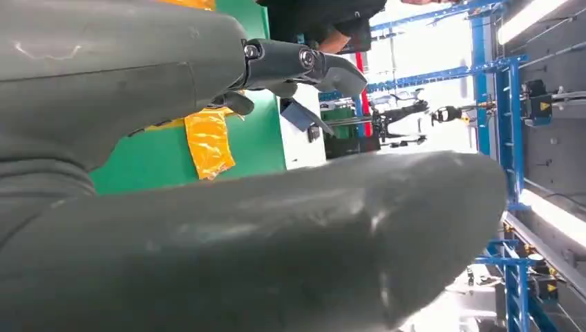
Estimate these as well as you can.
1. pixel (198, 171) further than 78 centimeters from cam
no
